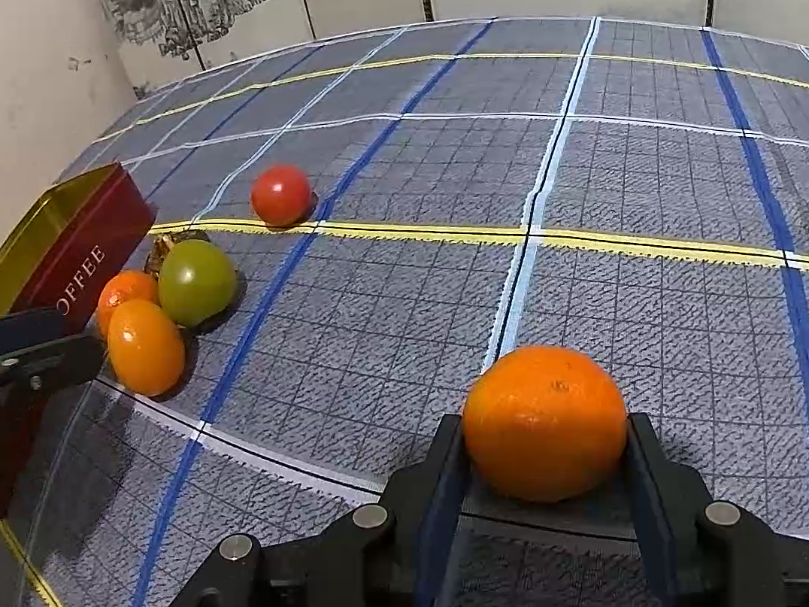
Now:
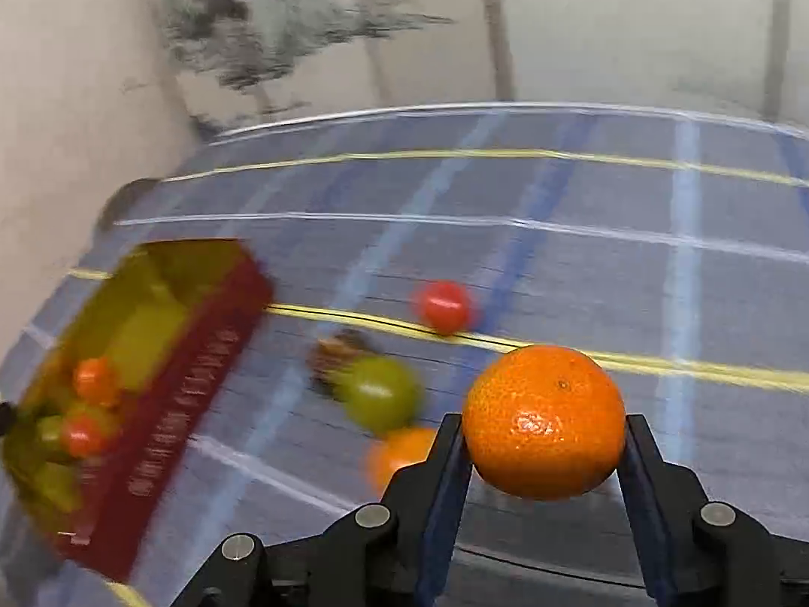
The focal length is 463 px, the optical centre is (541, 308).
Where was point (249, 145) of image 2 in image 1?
[171, 96]
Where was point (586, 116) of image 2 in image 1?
[490, 25]
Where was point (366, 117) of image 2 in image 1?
[280, 53]
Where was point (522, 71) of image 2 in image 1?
[449, 5]
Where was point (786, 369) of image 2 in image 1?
[678, 237]
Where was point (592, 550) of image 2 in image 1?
[392, 456]
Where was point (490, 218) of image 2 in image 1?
[362, 117]
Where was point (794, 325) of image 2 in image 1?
[693, 192]
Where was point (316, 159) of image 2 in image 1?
[222, 95]
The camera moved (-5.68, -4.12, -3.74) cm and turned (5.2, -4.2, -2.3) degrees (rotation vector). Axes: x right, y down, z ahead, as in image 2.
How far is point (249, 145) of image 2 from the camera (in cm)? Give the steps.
In image 1: (171, 96)
Lens distortion: too large to triangulate
Estimated depth ≈ 55.2 cm
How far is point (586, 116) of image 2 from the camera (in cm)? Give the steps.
In image 1: (490, 25)
Lens distortion: too large to triangulate
Estimated depth ≈ 45.4 cm
